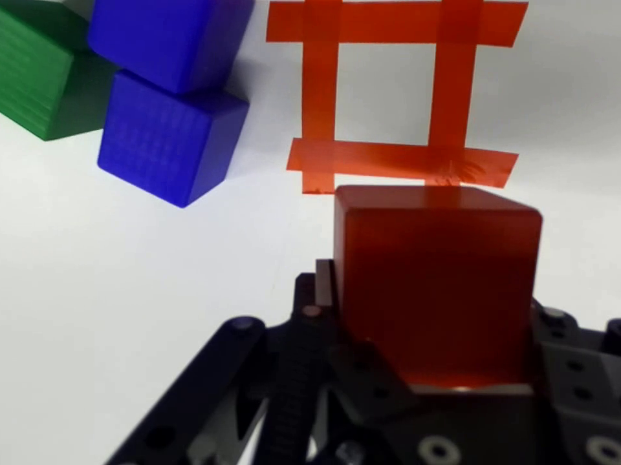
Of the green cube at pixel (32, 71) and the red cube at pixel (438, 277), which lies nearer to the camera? the red cube
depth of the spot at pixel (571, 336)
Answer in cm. about 11.5 centimetres
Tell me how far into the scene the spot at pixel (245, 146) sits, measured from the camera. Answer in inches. about 9.8 inches
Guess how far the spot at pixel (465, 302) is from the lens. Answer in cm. about 11.8 centimetres
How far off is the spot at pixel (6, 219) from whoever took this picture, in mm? about 311 millimetres
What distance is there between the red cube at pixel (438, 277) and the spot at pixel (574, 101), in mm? about 143 millimetres
